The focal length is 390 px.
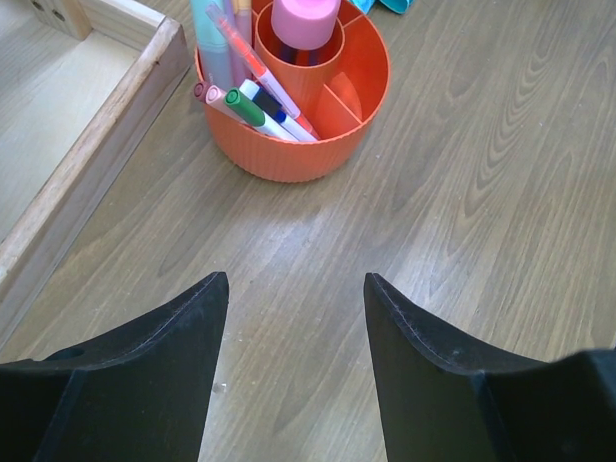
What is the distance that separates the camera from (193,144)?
365 mm

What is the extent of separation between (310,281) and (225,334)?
0.084 metres

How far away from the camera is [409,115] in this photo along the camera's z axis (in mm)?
411

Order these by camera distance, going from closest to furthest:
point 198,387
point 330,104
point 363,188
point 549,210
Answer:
point 198,387
point 330,104
point 363,188
point 549,210

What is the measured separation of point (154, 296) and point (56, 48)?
0.835 ft

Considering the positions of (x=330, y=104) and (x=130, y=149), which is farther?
(x=130, y=149)

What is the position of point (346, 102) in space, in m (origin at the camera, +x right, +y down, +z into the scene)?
(0.037, -0.122, 0.372)

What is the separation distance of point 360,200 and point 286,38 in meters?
0.165

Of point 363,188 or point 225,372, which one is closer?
point 225,372

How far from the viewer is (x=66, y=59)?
0.365 m

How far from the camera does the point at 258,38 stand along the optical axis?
26.5 cm

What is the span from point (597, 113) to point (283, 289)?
0.422m

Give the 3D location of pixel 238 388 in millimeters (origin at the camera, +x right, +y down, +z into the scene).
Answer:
(-56, 126, 312)

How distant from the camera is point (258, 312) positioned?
331 mm

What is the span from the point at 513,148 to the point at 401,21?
0.628 ft

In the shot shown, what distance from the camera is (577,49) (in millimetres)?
476

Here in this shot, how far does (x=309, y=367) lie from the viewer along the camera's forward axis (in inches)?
12.78

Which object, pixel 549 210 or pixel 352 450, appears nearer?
pixel 352 450

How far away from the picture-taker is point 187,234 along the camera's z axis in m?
0.341

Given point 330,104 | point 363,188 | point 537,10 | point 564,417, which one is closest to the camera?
point 564,417

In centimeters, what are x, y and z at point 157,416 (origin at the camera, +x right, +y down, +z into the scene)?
(-3.2, 4.0, 8.3)

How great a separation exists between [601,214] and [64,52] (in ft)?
1.855

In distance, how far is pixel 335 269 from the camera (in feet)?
1.153
